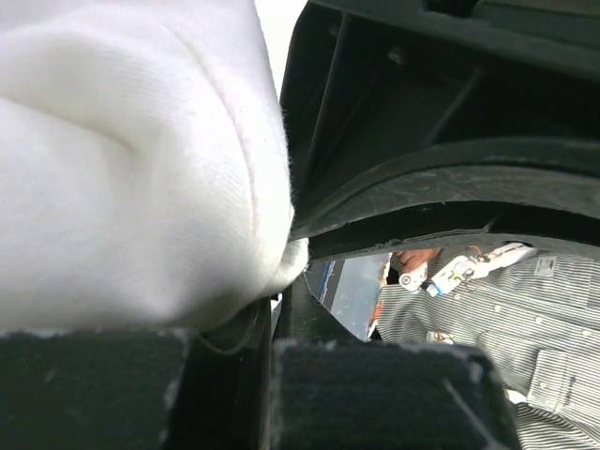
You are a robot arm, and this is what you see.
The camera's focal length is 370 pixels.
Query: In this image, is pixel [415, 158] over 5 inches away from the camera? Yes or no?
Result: no
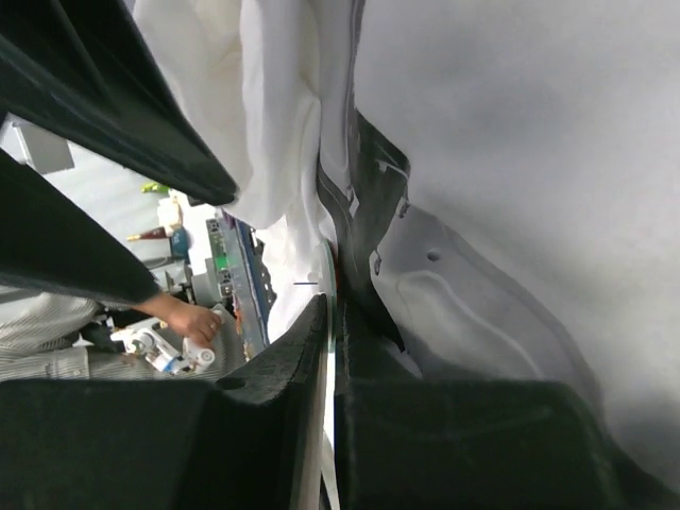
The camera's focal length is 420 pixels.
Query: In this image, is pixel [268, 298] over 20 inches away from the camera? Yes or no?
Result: no
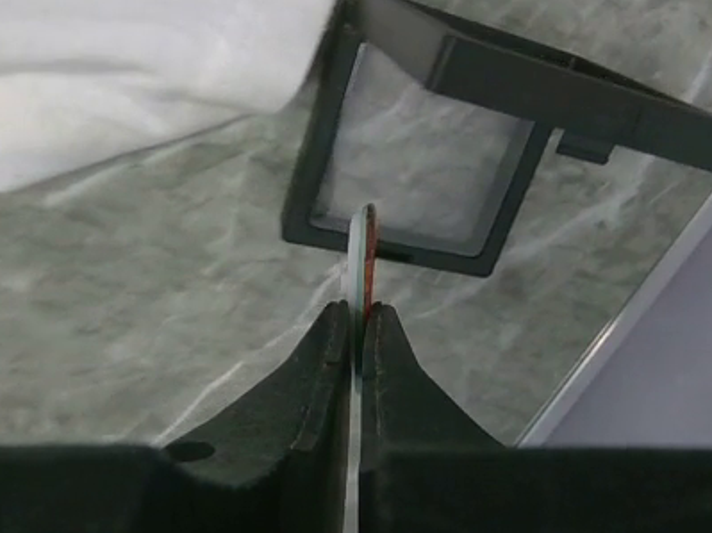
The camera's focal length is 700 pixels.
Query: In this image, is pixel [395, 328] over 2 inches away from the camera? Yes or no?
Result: yes
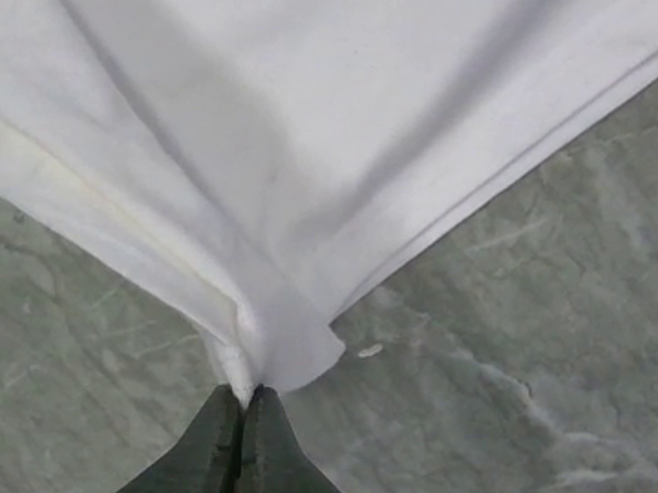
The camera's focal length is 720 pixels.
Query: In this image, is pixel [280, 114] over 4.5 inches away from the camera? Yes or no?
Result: yes
